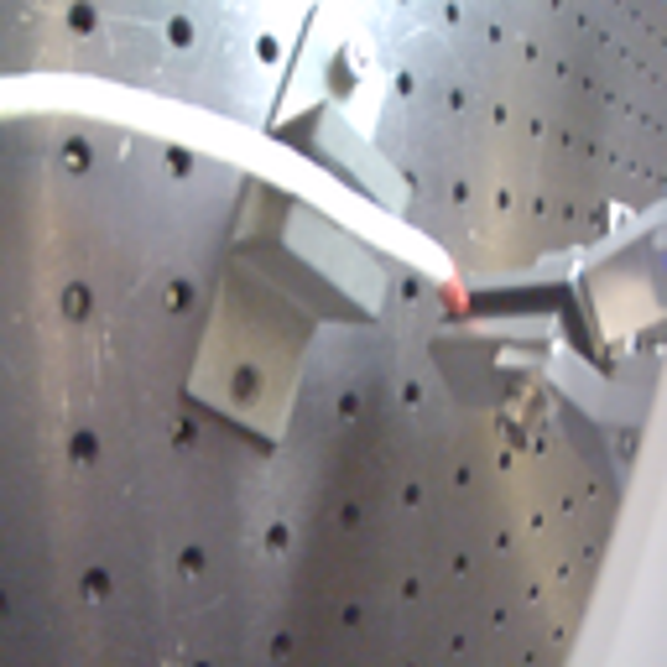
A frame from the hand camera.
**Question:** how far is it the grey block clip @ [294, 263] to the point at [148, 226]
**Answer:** 3.5 cm

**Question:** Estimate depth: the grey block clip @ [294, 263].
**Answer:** 11.7 cm

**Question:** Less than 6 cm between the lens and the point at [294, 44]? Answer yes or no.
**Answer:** no

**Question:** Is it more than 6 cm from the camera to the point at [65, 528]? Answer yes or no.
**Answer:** yes

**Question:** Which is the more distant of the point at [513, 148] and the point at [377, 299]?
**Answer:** the point at [513, 148]

